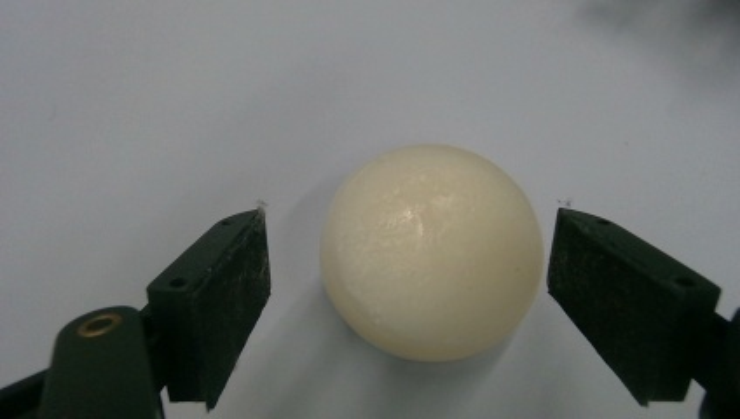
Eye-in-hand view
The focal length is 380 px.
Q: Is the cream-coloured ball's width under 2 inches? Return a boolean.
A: False
